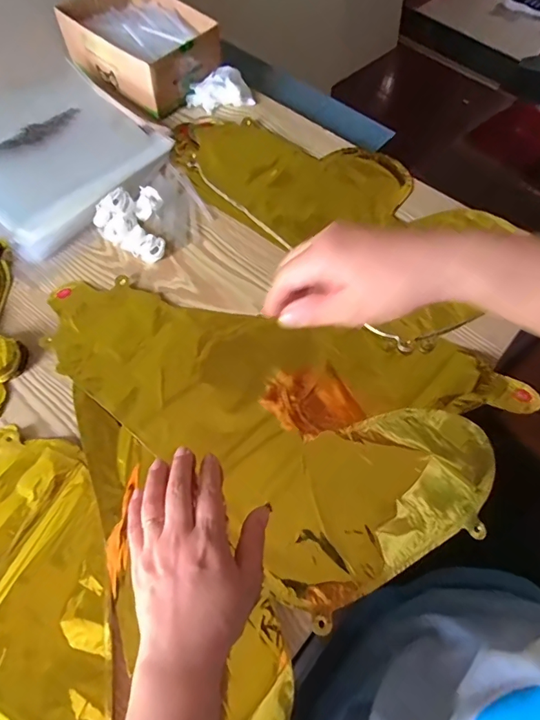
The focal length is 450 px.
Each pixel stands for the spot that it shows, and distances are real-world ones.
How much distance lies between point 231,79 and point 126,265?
0.314 meters

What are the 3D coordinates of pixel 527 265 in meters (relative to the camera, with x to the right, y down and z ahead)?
(0.157, -0.058, 0.277)

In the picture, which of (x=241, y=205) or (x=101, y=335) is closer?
(x=101, y=335)

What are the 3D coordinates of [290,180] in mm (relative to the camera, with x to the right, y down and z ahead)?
(25, -215, 543)

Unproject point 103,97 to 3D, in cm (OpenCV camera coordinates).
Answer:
(-20.9, -33.0, 57.1)

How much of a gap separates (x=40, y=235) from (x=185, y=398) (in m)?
0.246

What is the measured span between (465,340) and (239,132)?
0.376 metres

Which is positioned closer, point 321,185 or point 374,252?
point 374,252

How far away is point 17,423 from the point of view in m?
0.403

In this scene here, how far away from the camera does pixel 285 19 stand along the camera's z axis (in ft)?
6.153

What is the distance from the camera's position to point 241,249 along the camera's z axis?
50.3 cm

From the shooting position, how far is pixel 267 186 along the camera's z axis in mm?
542

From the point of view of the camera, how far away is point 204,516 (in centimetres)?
33.3

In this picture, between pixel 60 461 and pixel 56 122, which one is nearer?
pixel 60 461

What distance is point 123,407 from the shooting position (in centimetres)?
40.9

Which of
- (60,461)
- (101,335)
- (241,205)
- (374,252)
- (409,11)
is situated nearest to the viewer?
(374,252)

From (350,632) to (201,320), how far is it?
365 mm

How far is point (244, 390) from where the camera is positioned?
42.3cm

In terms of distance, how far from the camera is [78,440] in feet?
1.295

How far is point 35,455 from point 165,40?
53.1 centimetres

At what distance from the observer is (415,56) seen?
6.698 ft

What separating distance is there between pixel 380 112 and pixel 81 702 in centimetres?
263.4

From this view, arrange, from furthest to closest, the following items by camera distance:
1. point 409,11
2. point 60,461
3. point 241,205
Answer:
point 409,11
point 241,205
point 60,461
